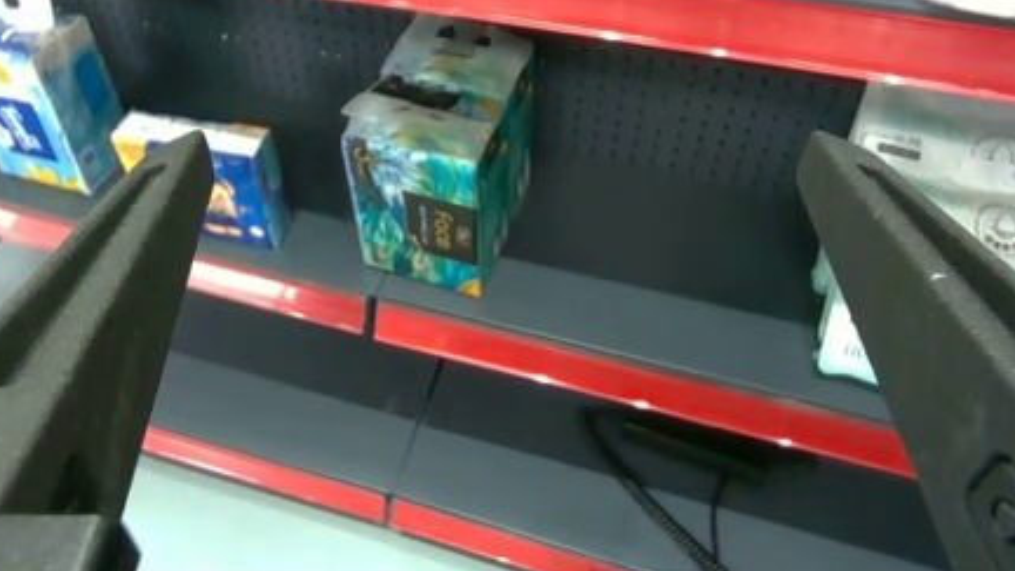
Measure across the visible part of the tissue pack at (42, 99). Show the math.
Real size ≈ 18.8 cm
Endpoints: (3, 21), (88, 192)
Apparent size = √((88 - 3)² + (192 - 21)²) = 191 px
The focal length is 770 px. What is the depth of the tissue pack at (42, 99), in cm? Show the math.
Depth = focal length × real size / apparent size = 770 × 18.8 / 191 = 75.8 cm
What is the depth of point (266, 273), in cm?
77.0
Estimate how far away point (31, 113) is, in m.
0.773
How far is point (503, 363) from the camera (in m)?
0.732
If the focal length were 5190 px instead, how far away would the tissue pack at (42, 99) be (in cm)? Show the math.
Depth = focal length × real size / apparent size = 5190 × 18.8 / 191 = 510.8 cm
